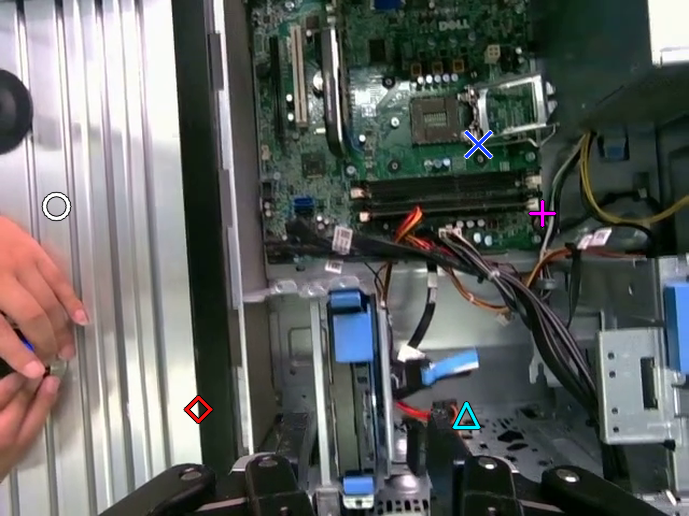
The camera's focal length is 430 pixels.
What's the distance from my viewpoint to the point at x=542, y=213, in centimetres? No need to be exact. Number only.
37

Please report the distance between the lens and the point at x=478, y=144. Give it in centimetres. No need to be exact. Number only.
37

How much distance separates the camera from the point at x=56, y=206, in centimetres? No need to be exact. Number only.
41

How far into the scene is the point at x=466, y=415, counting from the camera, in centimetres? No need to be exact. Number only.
38

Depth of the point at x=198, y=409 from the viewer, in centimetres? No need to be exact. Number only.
23

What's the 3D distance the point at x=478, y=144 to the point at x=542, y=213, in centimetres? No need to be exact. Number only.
8

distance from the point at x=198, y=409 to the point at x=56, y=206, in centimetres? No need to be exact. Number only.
30

